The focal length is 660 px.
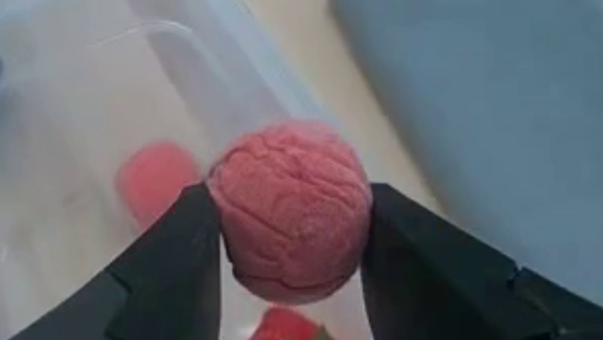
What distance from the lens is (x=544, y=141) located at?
0.786 ft

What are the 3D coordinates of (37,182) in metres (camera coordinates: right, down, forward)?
(-0.098, 0.005, 0.240)

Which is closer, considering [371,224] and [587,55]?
[371,224]

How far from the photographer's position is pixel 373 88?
26.0 centimetres

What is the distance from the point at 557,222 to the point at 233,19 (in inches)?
5.00

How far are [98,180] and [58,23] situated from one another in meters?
0.08

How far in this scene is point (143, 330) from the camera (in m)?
0.06

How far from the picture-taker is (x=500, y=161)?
235 mm

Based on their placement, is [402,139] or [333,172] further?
[402,139]

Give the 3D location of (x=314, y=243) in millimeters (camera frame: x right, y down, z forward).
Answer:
(2, 11, 103)

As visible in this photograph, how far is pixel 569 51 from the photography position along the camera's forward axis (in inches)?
9.95

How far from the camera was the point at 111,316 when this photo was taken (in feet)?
0.21

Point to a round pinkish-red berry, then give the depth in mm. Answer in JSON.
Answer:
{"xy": [290, 208], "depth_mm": 102}

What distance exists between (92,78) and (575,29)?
0.19m

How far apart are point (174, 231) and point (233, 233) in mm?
19

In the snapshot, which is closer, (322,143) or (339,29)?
(322,143)

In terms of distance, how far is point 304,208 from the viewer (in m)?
0.10

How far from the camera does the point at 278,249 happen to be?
103 mm
